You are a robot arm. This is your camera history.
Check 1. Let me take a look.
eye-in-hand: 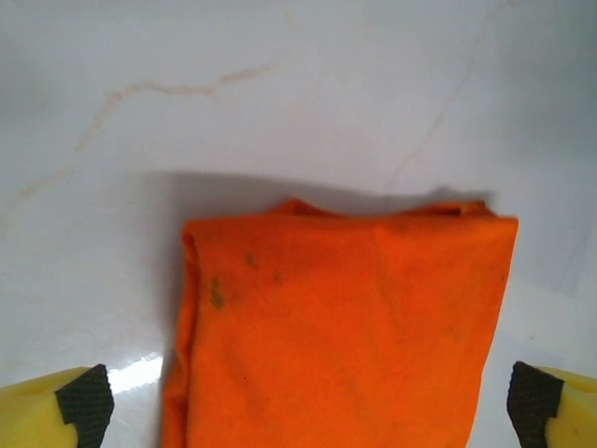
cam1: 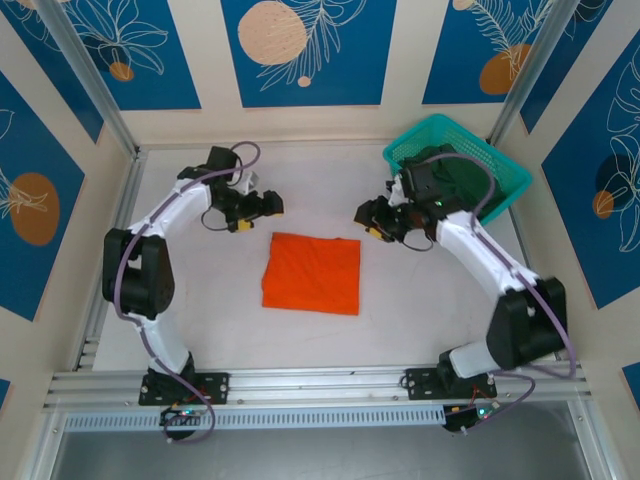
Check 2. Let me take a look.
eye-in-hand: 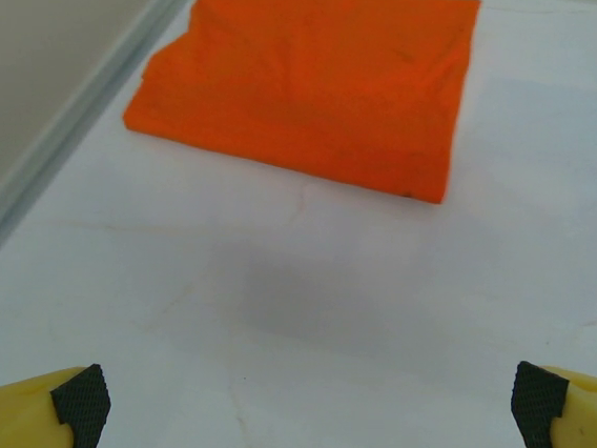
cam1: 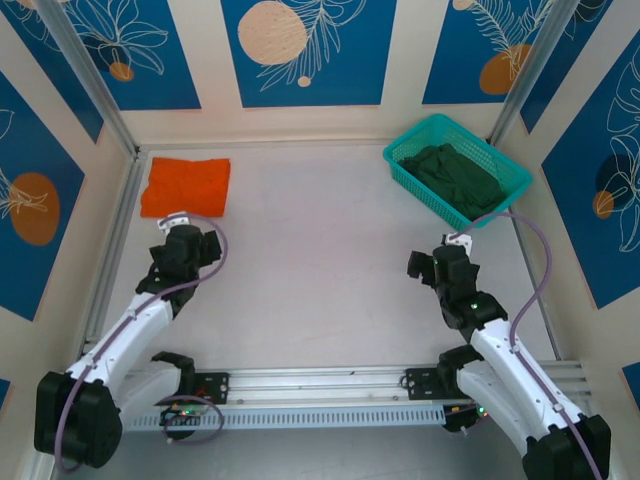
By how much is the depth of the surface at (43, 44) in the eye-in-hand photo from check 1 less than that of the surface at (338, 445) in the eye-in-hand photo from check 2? 2.4 inches.
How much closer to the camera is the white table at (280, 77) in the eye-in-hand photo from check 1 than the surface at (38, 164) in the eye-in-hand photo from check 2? 4.7 inches.
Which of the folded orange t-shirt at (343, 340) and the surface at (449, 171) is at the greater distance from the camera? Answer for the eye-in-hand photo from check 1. The surface at (449, 171).
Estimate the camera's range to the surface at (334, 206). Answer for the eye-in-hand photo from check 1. Approximately 9.1 inches.
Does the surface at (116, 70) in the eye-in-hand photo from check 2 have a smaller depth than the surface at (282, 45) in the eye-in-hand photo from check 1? No.
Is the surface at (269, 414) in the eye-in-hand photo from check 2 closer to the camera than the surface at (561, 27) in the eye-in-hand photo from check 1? Yes.
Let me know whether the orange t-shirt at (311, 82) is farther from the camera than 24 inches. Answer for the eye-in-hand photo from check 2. No.
